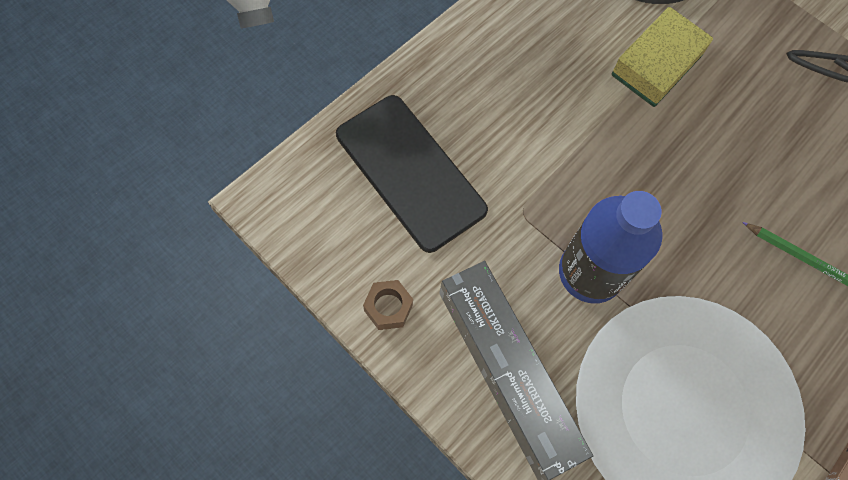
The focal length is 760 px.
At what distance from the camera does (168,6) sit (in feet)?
5.81

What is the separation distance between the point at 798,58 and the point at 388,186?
1.461 ft

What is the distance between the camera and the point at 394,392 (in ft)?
2.15

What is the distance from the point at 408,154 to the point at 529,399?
25.9cm

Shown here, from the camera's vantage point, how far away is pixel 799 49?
0.79m

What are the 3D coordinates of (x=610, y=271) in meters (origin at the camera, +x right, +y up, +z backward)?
(0.149, -0.025, -0.602)

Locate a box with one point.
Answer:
(514,373)

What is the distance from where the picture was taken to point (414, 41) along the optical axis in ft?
2.56

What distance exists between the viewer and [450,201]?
2.333 feet

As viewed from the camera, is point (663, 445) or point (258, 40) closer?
point (663, 445)

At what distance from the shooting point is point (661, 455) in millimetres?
639

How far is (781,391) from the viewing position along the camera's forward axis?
25.70 inches

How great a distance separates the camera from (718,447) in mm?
643

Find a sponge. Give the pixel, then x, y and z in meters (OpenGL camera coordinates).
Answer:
[661, 56], at (0.234, 0.180, -0.744)

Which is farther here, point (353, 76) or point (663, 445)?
point (353, 76)

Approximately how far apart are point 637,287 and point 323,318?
11.32 inches

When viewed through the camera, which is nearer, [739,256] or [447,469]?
[739,256]

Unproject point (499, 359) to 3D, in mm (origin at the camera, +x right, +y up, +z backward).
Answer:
(63, -99, -628)

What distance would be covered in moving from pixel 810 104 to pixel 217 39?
4.422 ft
